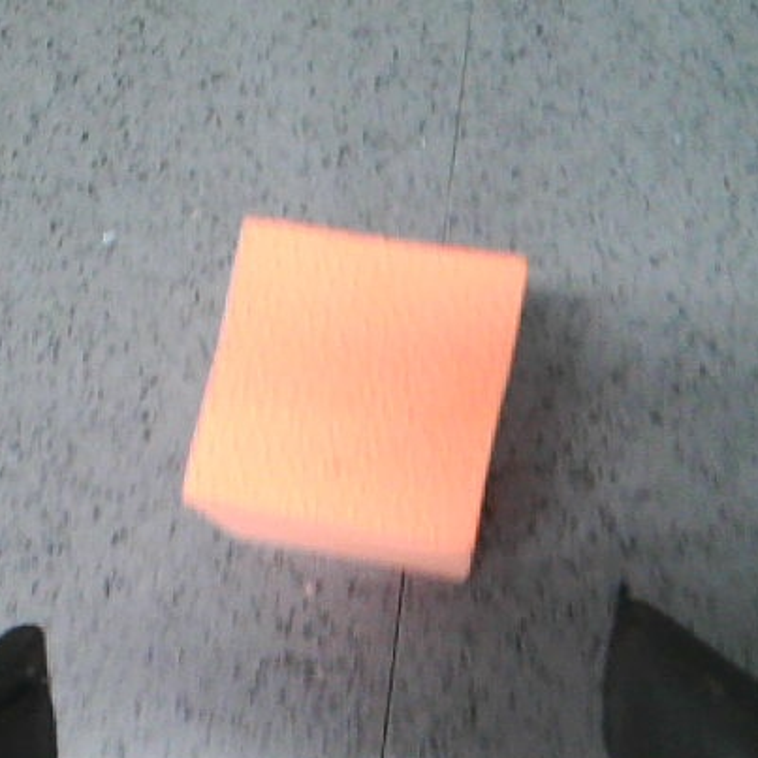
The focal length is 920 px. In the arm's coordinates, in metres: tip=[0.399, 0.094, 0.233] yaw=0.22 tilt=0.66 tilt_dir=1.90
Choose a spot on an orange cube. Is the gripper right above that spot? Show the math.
Orange cube: at (358, 386)
Going straight down, the gripper lands at: (375, 695)
Offset right in the picture ≈ 0.001 m
Offset up in the picture ≈ 0.059 m
Picture right, in the arm's axes = (cos(yaw), sin(yaw)) = (cos(0.22), sin(0.22)) = (0.976, 0.218)
Picture up, in the arm's axes = (-sin(yaw), cos(yaw)) = (-0.218, 0.976)
Move = offset right × picture right + offset up × picture up = 0.001 × (0.976, 0.218) + 0.059 × (-0.218, 0.976) = (-0.012, 0.058) m
Goal = tip + move = (0.399, 0.094) + (-0.012, 0.058) = (0.387, 0.152) m
Distance to move = √((-0.012)² + 0.058²) = 0.059 m
Lined up (within 0.02 m)? 0.059 ≥ 0.02, so no
